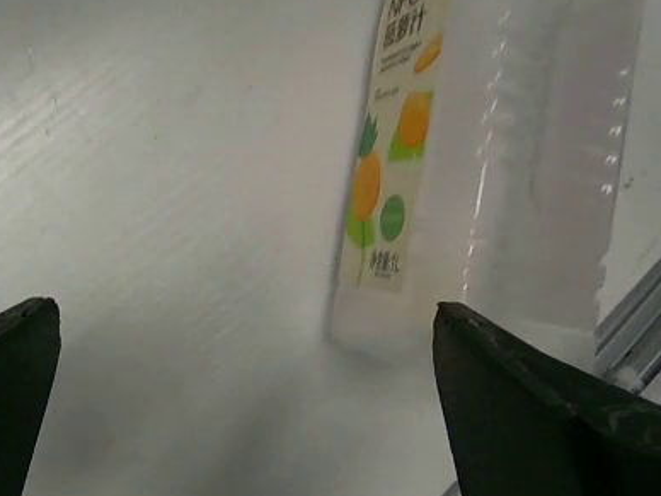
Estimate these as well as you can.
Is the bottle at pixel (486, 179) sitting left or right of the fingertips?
right
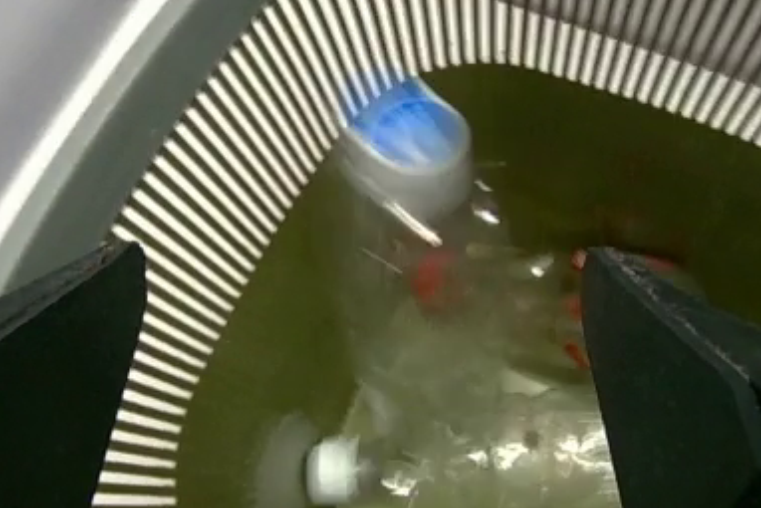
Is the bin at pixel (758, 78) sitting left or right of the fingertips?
right
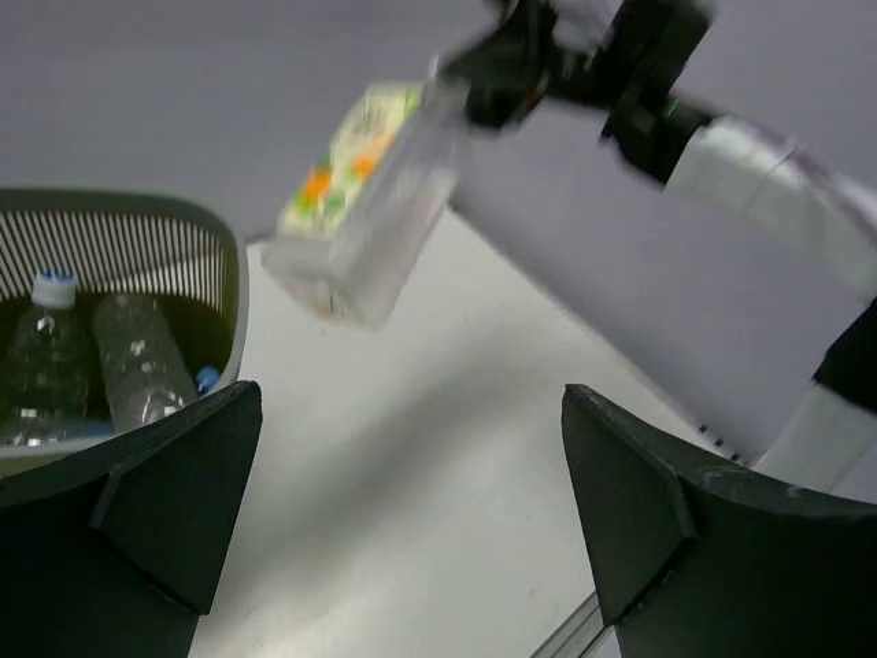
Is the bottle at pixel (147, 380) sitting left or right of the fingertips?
left
